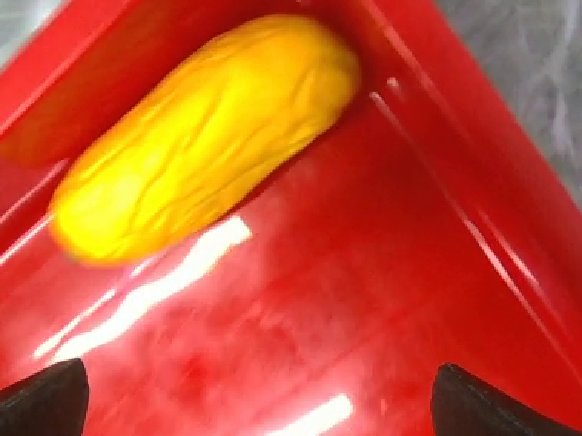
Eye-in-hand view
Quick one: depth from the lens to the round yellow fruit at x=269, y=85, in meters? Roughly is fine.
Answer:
approximately 0.19 m
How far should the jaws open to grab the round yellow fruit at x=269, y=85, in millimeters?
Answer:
approximately 45 mm
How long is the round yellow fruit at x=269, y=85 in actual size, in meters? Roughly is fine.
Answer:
approximately 0.12 m
